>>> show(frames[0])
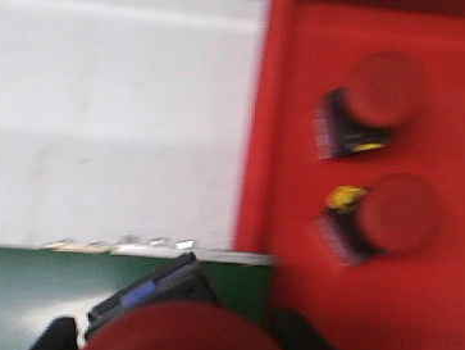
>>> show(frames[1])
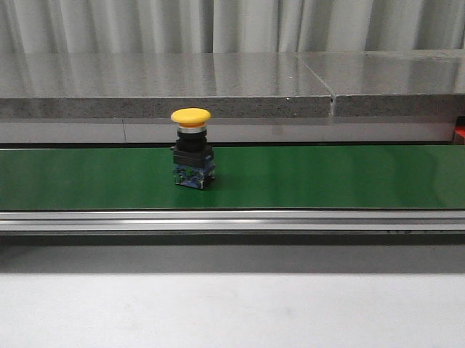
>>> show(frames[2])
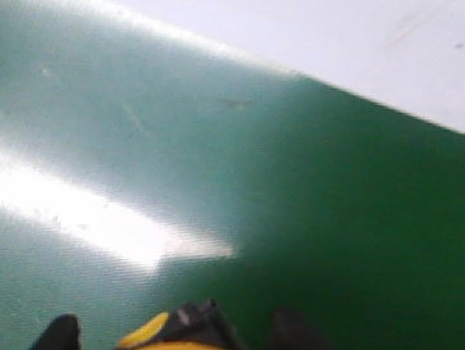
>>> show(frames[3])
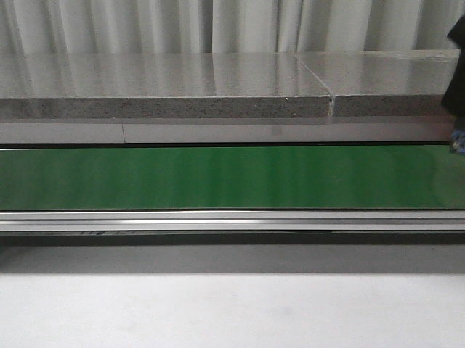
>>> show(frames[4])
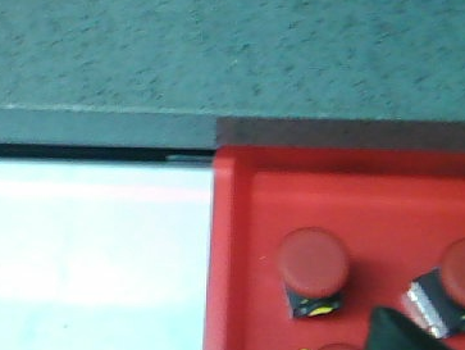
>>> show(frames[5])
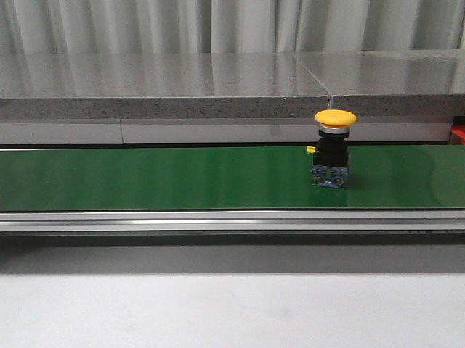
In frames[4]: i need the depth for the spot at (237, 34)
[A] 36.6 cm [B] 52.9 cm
A
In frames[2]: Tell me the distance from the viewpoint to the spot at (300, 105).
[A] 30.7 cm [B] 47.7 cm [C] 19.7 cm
C
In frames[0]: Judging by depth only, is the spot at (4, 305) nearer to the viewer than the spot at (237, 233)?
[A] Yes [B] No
A
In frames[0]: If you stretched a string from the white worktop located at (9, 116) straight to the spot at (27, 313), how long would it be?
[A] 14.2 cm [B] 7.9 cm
A
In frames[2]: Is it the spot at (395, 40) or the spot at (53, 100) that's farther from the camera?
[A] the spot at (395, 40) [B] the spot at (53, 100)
A
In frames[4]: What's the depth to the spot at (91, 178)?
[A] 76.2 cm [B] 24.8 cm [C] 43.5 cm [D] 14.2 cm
C
